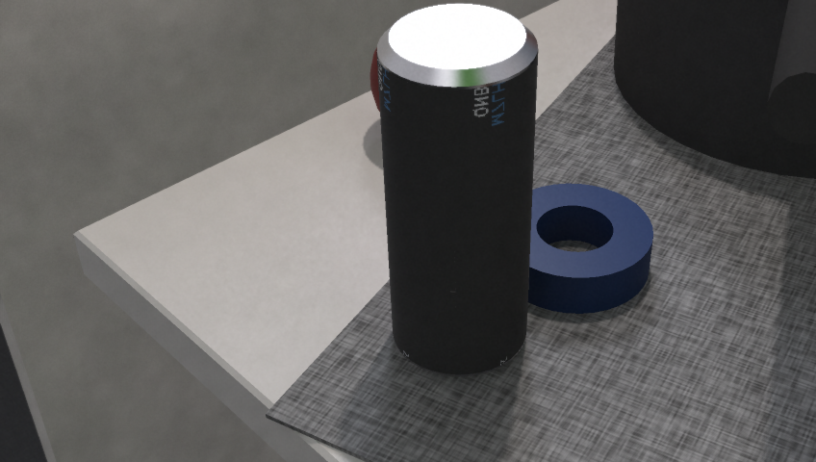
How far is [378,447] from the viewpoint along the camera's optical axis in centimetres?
40.8

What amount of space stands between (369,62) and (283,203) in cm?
25.1

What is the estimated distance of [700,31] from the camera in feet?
1.691

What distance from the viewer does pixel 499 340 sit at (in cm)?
42.4

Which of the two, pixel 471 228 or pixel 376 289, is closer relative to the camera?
pixel 471 228

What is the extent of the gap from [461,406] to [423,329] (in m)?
0.032

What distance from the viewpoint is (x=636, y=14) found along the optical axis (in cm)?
55.4

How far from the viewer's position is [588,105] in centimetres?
58.8

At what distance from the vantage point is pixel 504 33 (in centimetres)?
37.1

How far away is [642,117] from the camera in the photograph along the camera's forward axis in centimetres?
57.6

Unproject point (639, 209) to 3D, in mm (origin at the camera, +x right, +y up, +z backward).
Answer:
(99, 9, -484)

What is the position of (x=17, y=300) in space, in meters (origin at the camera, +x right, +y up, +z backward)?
(-0.224, -0.040, -0.651)

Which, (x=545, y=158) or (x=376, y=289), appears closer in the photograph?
(x=376, y=289)

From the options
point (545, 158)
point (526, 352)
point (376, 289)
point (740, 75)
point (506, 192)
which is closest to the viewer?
point (506, 192)

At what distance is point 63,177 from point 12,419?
3.437 feet

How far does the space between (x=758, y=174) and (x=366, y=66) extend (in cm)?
30.9

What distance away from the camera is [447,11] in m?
0.385

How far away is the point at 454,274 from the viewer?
1.308 ft

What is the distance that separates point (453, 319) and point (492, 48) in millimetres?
103

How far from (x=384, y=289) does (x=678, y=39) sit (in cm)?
18.4

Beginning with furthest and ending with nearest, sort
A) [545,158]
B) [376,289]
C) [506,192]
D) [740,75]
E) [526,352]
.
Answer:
1. [545,158]
2. [740,75]
3. [376,289]
4. [526,352]
5. [506,192]

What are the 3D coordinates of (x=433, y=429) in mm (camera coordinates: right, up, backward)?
(9, -72, -414)
